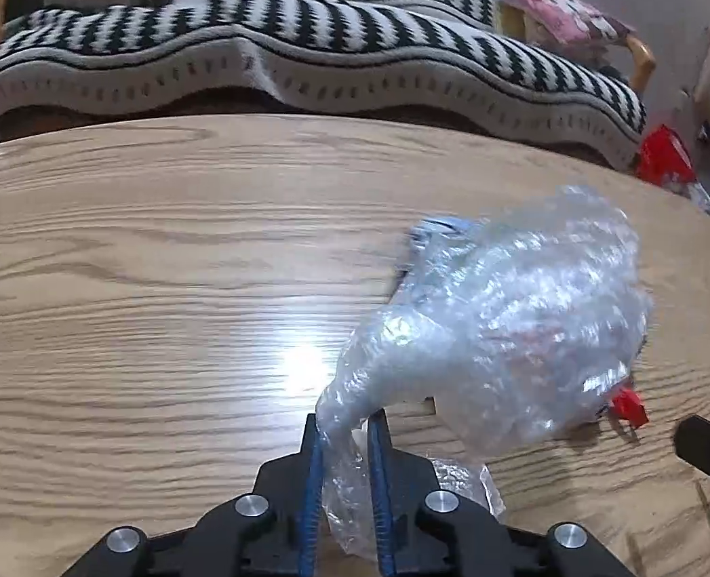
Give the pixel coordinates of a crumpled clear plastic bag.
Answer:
[502,316]

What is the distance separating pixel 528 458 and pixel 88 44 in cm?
89.9

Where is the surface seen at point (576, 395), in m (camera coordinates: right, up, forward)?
(0.072, -0.033, 0.117)

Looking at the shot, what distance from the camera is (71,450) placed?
13.0 centimetres

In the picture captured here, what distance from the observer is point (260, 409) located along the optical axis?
16.1cm

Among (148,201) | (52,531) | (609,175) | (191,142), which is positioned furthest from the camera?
(609,175)

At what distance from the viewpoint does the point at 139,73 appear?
2.053 ft

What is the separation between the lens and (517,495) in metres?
0.150

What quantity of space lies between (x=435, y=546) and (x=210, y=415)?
116mm

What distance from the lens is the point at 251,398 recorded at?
0.164 metres

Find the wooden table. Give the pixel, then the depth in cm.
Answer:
[68,302], 18.0 cm

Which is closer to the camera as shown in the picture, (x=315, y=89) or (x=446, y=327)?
(x=446, y=327)

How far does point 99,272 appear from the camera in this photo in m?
0.198

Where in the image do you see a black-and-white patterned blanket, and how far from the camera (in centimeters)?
[305, 45], 67.3 centimeters

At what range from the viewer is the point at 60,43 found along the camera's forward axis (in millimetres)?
557

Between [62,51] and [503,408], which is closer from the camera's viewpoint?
[503,408]

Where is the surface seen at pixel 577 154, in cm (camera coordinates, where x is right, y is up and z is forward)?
(55.0, 34.1, 89.4)

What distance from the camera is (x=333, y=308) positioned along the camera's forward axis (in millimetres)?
207

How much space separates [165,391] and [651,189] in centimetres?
60.0

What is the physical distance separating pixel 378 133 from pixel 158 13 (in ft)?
2.075
